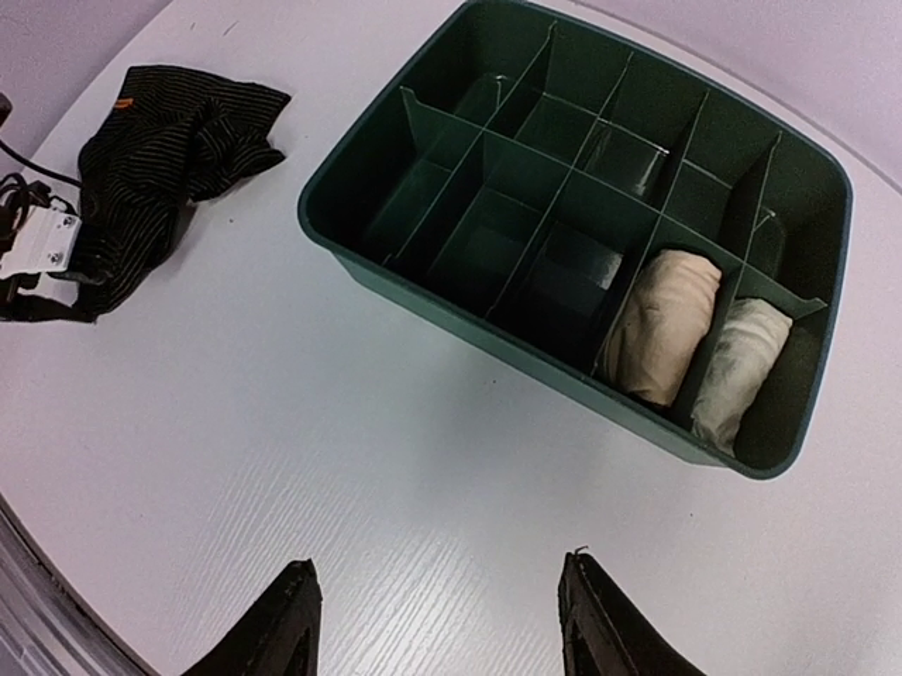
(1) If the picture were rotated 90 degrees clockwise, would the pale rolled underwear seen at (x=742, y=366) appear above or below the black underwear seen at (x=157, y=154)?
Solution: below
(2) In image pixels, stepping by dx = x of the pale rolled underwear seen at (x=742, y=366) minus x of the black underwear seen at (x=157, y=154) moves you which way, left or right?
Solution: right
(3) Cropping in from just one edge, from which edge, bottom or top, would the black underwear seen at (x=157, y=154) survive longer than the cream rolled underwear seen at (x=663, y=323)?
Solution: bottom
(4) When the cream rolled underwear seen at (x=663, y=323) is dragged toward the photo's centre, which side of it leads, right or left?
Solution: left
